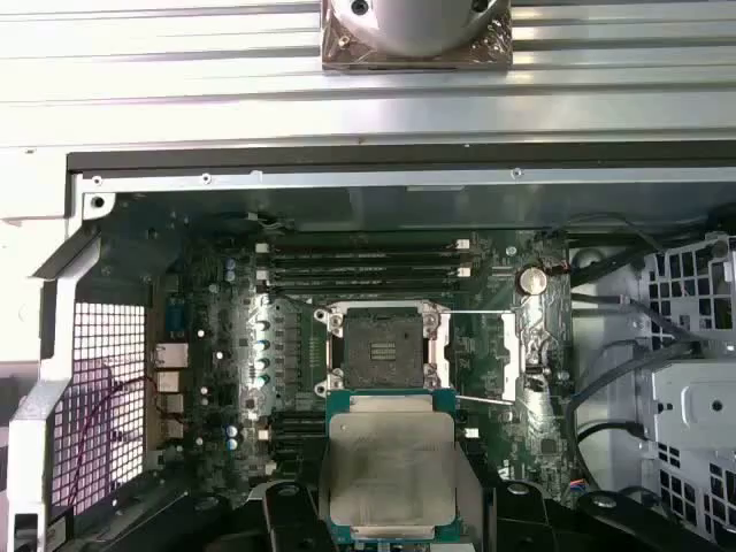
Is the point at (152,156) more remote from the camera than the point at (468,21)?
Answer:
Nope.
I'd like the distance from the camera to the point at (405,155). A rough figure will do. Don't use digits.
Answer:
Twenty centimetres.
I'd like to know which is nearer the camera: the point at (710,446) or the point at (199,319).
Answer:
The point at (710,446).
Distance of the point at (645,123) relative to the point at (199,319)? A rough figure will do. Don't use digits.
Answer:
Forty centimetres.
